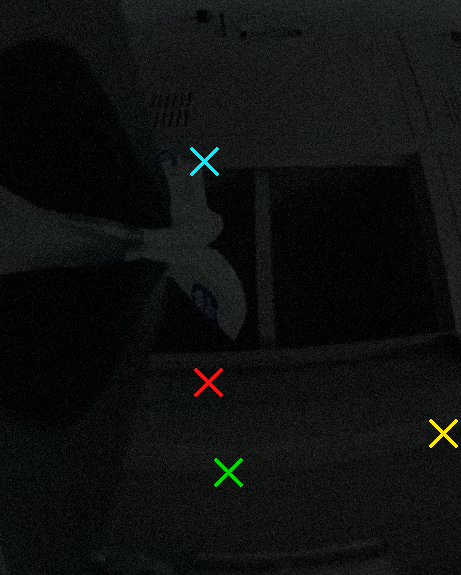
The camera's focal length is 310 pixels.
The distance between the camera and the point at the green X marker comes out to 187 millimeters.
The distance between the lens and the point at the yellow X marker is 163 millimeters.
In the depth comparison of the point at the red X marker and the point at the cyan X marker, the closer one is the point at the red X marker.
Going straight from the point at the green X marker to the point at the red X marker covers 128 millimeters.
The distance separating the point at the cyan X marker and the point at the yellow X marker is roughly 396 millimeters.
